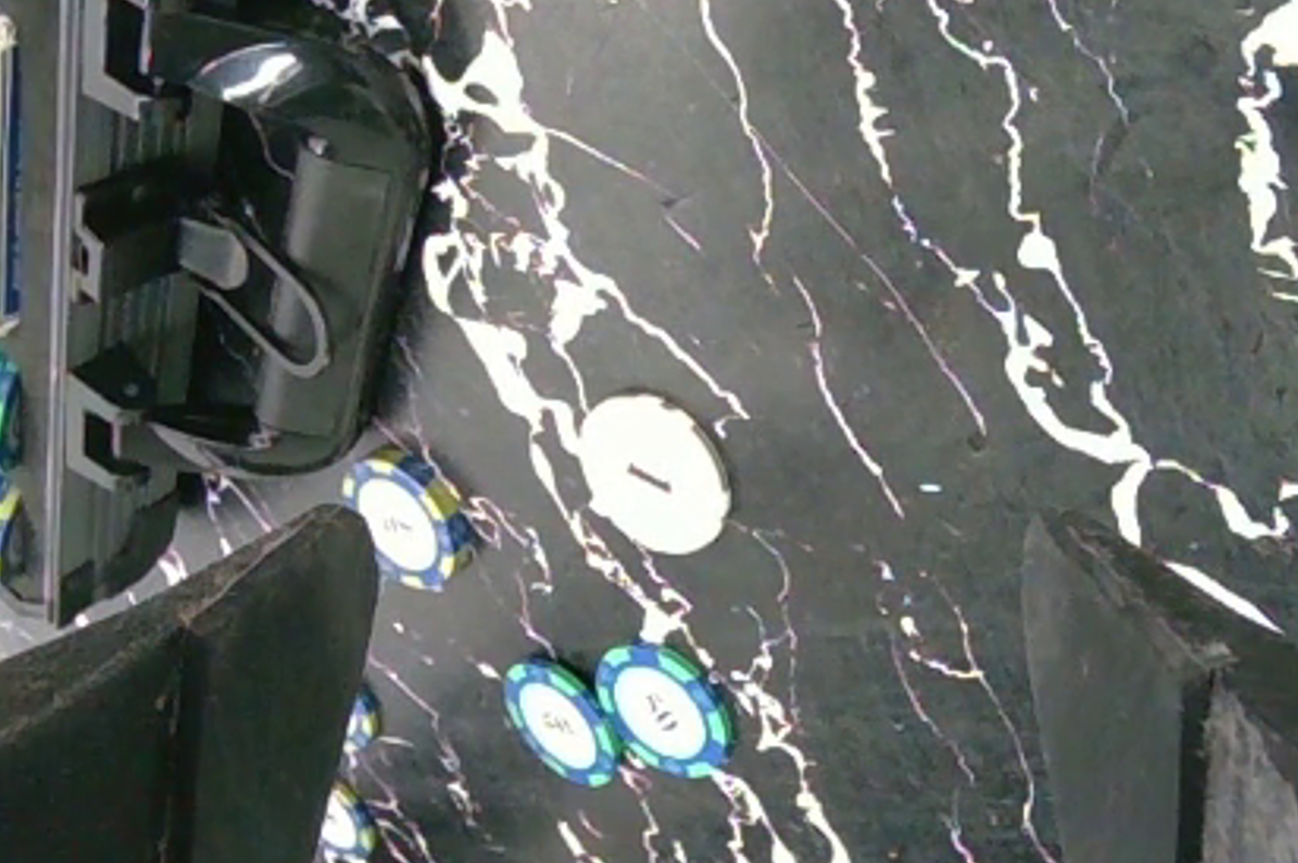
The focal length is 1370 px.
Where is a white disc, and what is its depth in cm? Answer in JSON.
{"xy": [650, 474], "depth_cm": 31.0}
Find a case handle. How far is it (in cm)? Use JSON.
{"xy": [256, 288], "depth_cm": 33.2}
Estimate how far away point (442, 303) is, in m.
0.328
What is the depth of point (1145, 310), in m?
0.231
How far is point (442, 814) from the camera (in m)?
0.436
